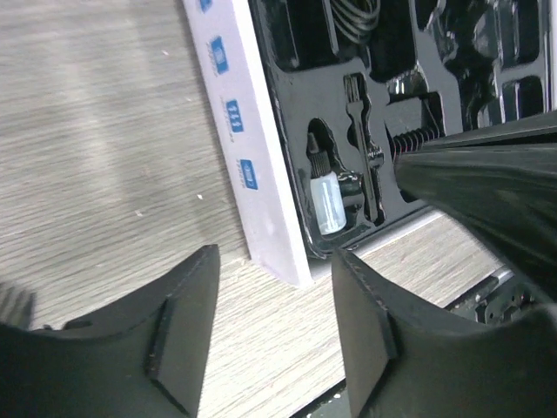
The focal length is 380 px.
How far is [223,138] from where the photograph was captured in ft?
0.70

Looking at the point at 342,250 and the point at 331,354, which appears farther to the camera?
the point at 331,354

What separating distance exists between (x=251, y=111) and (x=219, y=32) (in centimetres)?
4.0

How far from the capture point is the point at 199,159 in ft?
0.70

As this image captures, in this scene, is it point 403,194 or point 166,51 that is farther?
point 403,194

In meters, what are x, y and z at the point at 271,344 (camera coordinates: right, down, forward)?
(-0.005, 0.091, 0.252)

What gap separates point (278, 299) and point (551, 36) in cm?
28.7

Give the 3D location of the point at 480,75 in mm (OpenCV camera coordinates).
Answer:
(145, -95, 266)

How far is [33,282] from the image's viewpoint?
178 millimetres

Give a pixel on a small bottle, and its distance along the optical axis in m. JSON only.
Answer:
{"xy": [329, 202], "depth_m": 0.198}

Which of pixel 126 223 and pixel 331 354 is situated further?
pixel 331 354

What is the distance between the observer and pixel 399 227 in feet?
0.73

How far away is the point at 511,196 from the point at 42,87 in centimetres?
19.4

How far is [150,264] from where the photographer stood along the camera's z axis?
0.20 m

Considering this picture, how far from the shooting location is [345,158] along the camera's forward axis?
0.655 ft

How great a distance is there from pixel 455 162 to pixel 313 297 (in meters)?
0.17

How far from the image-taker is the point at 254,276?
0.24 metres

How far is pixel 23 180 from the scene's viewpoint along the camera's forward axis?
17.1 cm
